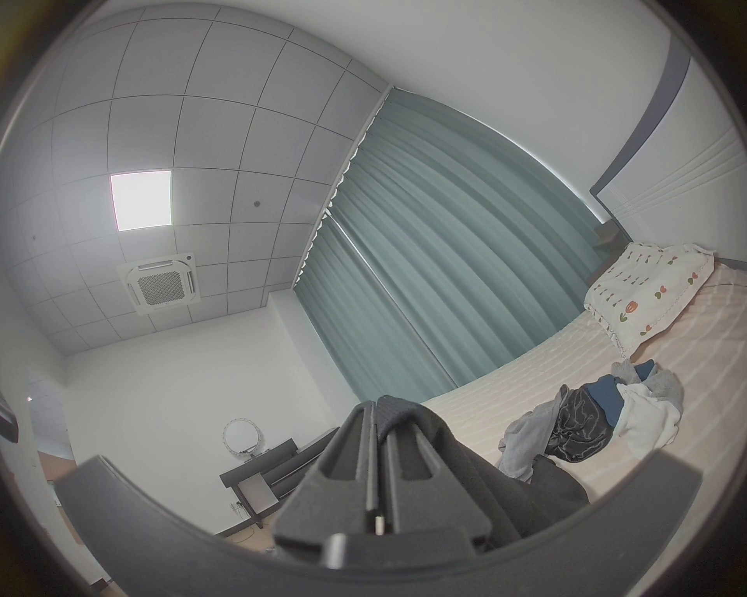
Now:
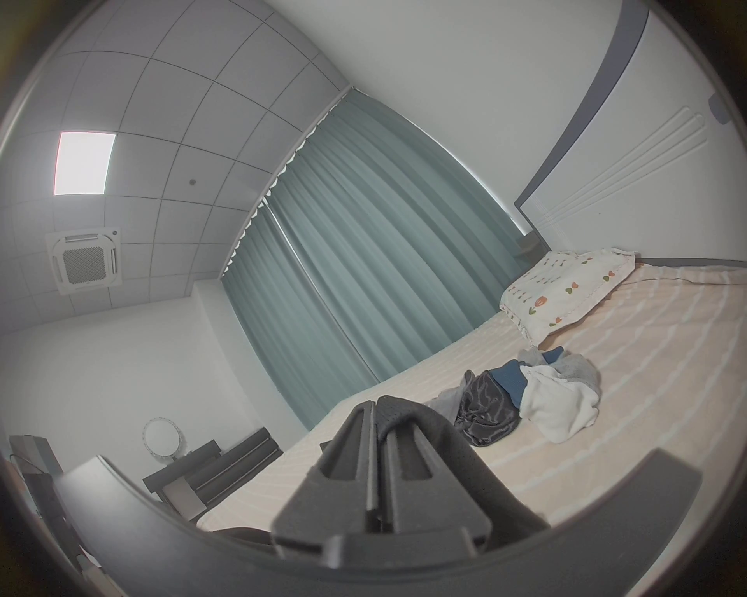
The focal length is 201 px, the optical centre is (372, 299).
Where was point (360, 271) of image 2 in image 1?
[433, 274]
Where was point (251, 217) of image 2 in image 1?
[316, 229]
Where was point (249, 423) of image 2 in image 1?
[325, 422]
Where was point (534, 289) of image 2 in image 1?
[622, 291]
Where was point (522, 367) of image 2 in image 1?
[618, 386]
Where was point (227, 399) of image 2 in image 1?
[303, 400]
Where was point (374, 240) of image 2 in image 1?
[444, 241]
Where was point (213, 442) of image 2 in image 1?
[290, 441]
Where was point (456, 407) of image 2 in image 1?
[553, 423]
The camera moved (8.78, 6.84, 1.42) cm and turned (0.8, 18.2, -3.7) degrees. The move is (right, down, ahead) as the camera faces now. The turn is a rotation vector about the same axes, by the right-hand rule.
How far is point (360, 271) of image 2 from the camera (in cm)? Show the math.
In image 1: (433, 274)
Lens distortion: small
With the camera's turn undone = (433, 274) rotated by (-0.8, -18.2, 3.7) degrees = (369, 280)
Disparity in x = 369 - 360 = 9 px, too small to triangulate
Depth by eye: about 175.9 cm
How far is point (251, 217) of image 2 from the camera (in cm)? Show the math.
In image 1: (316, 229)
Lens distortion: too large to triangulate
Depth by eye: about 231.0 cm
